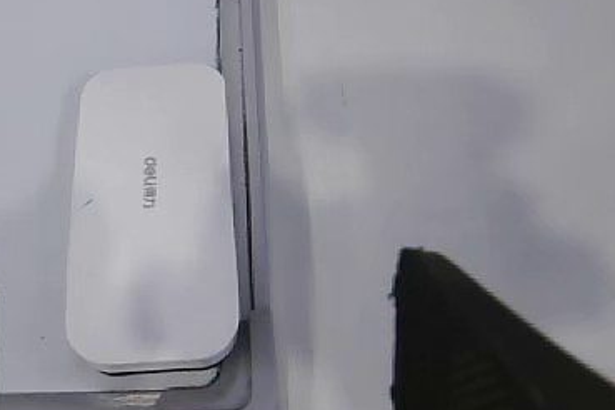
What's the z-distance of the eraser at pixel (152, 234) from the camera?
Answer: From the lens, the eraser at pixel (152, 234) is about 29.7 centimeters away.
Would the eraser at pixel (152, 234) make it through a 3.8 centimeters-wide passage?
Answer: no
